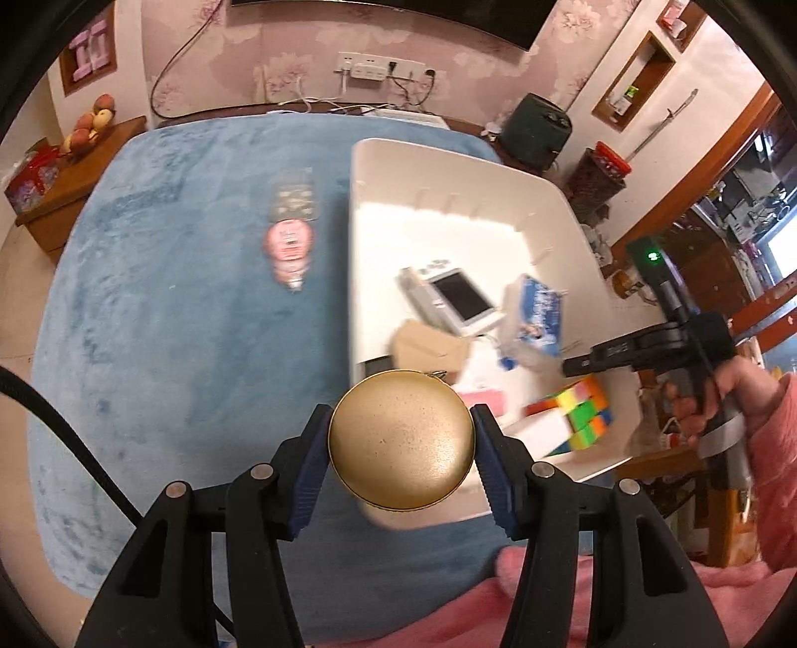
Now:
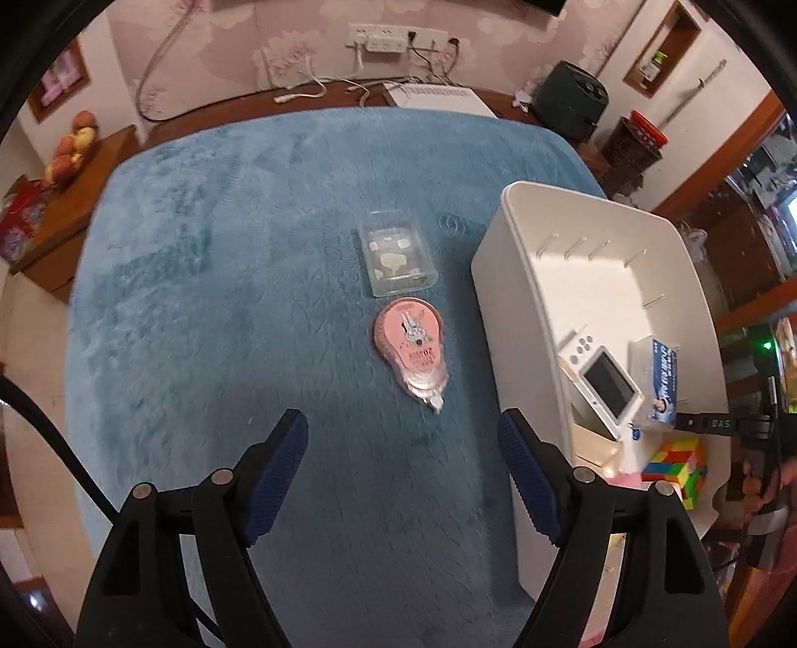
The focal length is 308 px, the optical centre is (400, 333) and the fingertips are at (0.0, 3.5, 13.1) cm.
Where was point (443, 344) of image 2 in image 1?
[309, 247]
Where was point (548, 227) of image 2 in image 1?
[414, 180]
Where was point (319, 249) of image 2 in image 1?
[249, 194]
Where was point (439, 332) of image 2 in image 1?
[308, 239]
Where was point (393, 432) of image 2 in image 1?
[262, 304]
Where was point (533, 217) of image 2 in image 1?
[394, 170]
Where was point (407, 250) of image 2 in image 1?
[307, 198]
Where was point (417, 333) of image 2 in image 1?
[291, 237]
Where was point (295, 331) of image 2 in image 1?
[219, 237]
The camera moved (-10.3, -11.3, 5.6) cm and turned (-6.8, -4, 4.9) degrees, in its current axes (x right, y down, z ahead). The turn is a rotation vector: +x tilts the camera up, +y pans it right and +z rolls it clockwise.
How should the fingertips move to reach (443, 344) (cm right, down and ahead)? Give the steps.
Same point in image 1: (309, 247)
Lens distortion: small
Corrected for the turn = (309, 247) rotated by (6.8, 4, -4.9) degrees = (320, 216)
Parallax in y = 216 - 344 = -128 px
Pixels from centre = 216 - 333 = -117 px
Depth = (focal length · move down - pixels from centre · move ahead) / parallax = (308 · (-11.3) - (-117) · 5.6) / (-128) = (-3480.4 - (-655.2)) / (-128) = -2825.2 / (-128) = 22.1 cm
Right of the camera = (x - centre x) · depth / focal length = (443 - 400) · 22.1 / 308 = 3.1 cm
Down from the camera = (y - centre y) · depth / focal length = (344 - 333) · 22.1 / 308 = 0.8 cm
From the fingertips = (right, down, depth) - fingertips = (3.1, 0.8, 22.1) - (0.0, 3.5, 13.1) = (3.1, -2.7, 9.0) cm
If I closed now, would that point be between the fingertips? no
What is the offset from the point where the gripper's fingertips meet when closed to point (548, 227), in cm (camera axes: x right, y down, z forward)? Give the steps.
Same point in image 1: (414, 180)
Lens distortion: too large to triangulate
Depth by eye ≈ 22.4 cm
Right of the camera ≈ 12.4 cm
Down from the camera ≈ -8.8 cm
From the fingertips = (right, down, depth) - fingertips = (12.4, -8.8, 22.4) - (0.0, 3.5, 13.1) = (12.4, -12.3, 9.3) cm
If I closed now, would that point be between the fingertips? no
